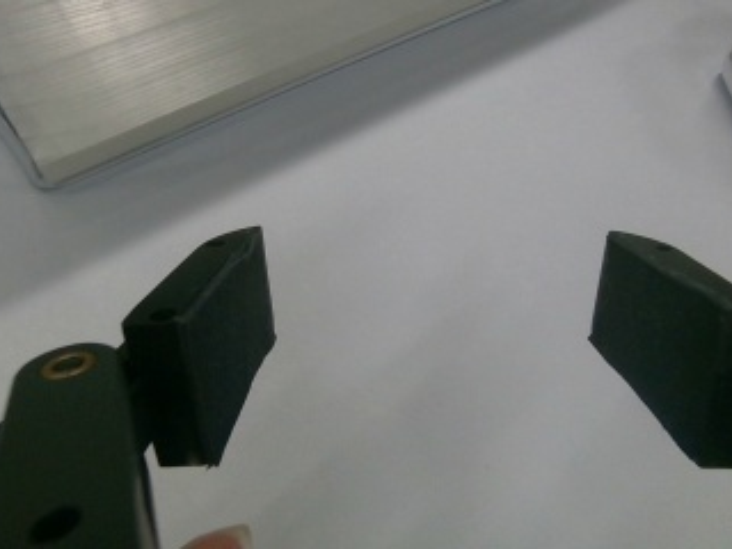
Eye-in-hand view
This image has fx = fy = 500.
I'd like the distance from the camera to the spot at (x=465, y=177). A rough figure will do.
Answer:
Looks like 22 cm.
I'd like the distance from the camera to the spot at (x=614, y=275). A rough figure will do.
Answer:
Looks like 10 cm.
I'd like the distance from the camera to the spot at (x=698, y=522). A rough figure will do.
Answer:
Looks like 14 cm.
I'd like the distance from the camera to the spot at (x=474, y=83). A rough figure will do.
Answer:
Looks like 26 cm.
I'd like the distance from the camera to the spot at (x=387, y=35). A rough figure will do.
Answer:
Looks like 27 cm.
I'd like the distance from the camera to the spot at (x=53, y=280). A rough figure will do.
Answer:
Looks like 18 cm.
